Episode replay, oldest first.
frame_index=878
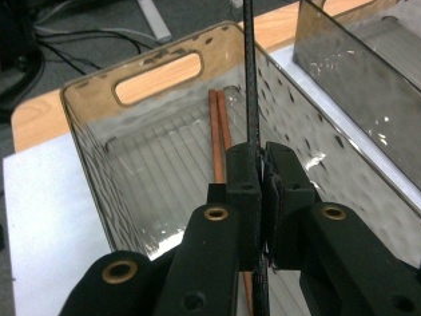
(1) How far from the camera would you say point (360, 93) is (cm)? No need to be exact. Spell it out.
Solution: Twenty-five centimetres.
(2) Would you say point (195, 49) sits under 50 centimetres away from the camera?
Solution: Yes.
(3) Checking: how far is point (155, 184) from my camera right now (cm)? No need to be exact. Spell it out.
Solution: Twenty-six centimetres.
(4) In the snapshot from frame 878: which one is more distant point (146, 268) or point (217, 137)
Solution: Point (217, 137).
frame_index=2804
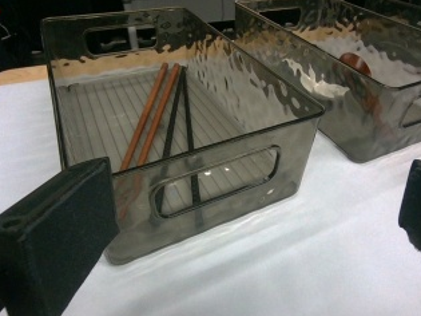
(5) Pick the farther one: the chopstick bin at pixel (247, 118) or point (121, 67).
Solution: Point (121, 67).
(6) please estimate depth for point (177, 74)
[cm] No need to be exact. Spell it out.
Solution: Thirty-seven centimetres.
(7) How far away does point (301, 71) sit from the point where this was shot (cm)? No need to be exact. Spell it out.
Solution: Twenty-nine centimetres.
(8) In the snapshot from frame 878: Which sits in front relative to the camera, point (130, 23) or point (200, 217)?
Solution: Point (200, 217).
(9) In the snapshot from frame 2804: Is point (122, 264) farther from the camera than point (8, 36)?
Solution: No.
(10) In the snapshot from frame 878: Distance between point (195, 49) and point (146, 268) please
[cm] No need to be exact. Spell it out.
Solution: Twenty-three centimetres.
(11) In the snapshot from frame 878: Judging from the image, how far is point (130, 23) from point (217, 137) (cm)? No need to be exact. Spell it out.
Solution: One hundred forty centimetres.
